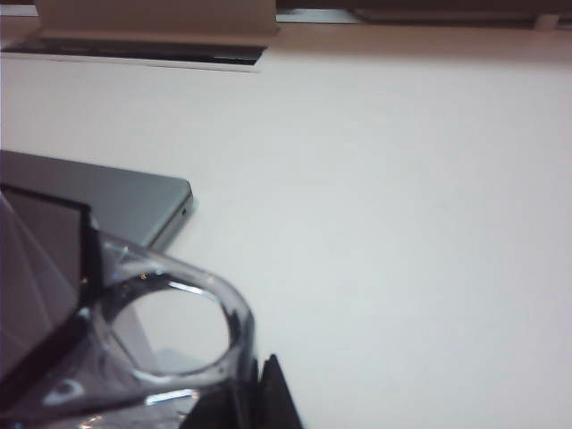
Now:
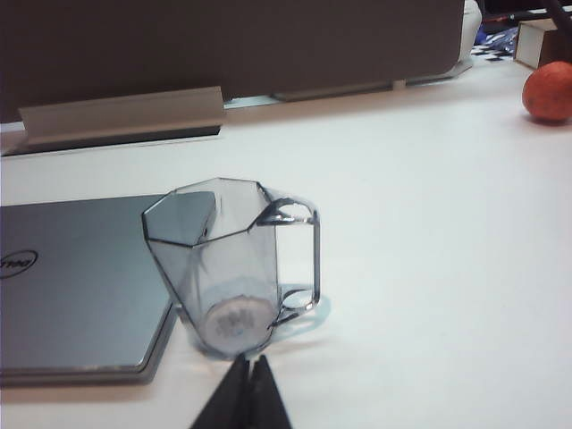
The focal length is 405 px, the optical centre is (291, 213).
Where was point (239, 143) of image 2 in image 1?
[277, 84]
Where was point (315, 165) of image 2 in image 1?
[373, 153]
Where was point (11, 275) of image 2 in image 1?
out of view
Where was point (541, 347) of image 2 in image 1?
out of view
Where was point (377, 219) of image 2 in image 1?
[446, 310]
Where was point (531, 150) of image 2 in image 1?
out of view
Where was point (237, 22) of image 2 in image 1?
out of view
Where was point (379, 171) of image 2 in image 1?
[477, 190]
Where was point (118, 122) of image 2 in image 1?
[142, 23]
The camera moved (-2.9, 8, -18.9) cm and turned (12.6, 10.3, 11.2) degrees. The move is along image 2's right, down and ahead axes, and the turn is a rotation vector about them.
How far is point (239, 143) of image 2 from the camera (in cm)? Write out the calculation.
Same point in image 1: (277, 84)
Lens distortion: small
With the camera's turn undone = (277, 84) rotated by (-12.6, -10.3, -11.2) degrees = (189, 187)
Disparity in x = 189 - 239 = -50 px
Pixels from centre = 189 - 291 = -102 px
Depth = (focal length · move right - pixels from centre · move ahead) / disparity = (405 · (-2.9) - (-102) · (-18.9)) / (-50) = (-1174.5 - 1927.8) / (-50) = -3102.3 / (-50) = 62.0 cm
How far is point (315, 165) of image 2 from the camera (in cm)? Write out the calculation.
Same point in image 1: (373, 153)
Lens distortion: small
With the camera's turn undone = (373, 153) rotated by (-12.6, -10.3, -11.2) degrees = (295, 235)
Disparity in y = 235 - 165 = 70 px
Pixels from centre = 235 - 213 = 22 px
Depth = (focal length · move down - pixels from centre · move ahead) / disparity = (405 · 8 - 22 · (-18.9)) / 70 = (3240 - (-415.8)) / 70 = 3655.8 / 70 = 52.2 cm
